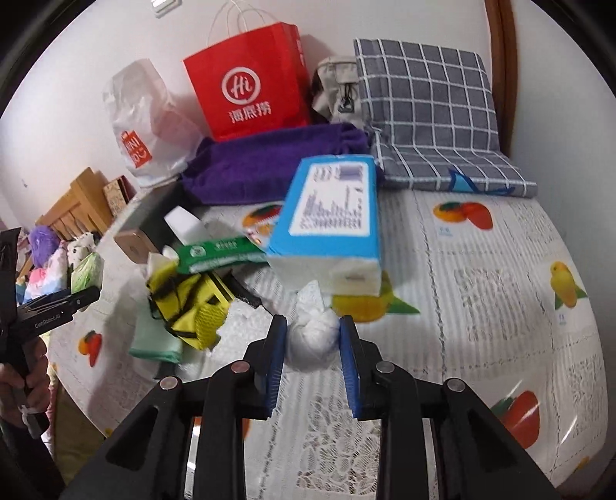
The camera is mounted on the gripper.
Find the depth of the blue tissue box at 330,219. I need it in inches.
7.6
Does the mint cloth at 153,338 lie farther from the camera than the checked cushion at 427,111? True or false?
false
Not the pixel distance, the real one: how far is the blue tissue box at 330,219 from the purple towel at 269,162 (inches)?
11.2
Which one's nearer, the purple towel at 269,162 or the white knotted plastic bag at 312,334?
white knotted plastic bag
